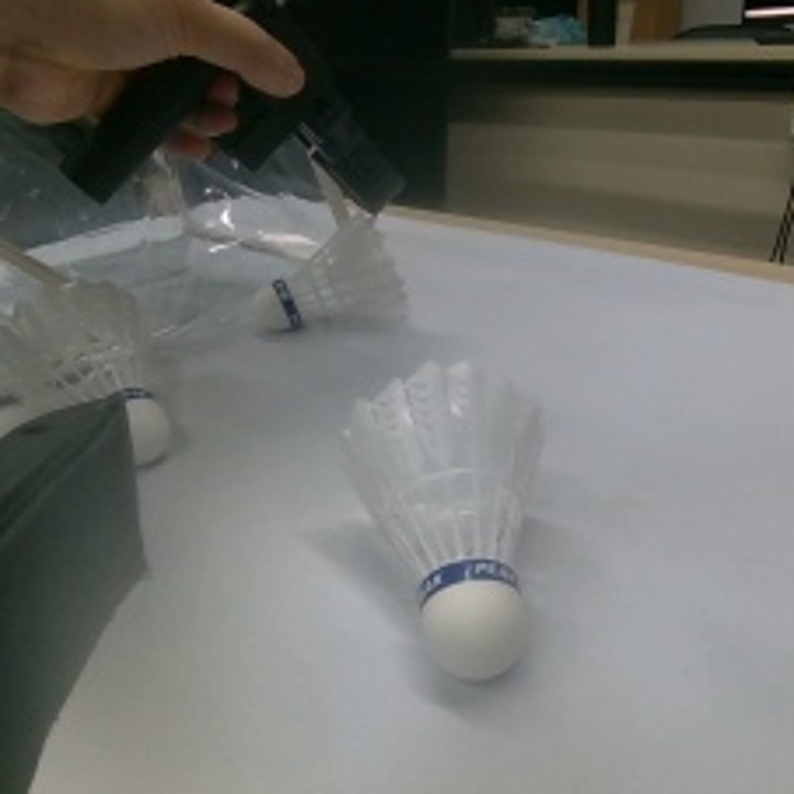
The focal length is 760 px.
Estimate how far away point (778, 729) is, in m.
0.17
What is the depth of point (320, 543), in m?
0.24
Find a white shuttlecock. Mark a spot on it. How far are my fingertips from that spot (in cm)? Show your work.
Where the fingertips would meet: pixel (489, 417), depth ≈ 11.2 cm
White shuttlecock: pixel (442, 438), depth ≈ 20.8 cm
Ahead = object depth - fingertip depth = 20.8 - 11.2 = 9.6 cm
Right of the fingertips ≈ -0.5 cm
Down from the fingertips ≈ 1.1 cm
Distance = sqrt(ahead^2 + right^2 + down^2) = sqrt(9.6^2 + (-0.5)^2 + 1.1^2) = 9.7 cm
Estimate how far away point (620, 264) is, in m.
0.48
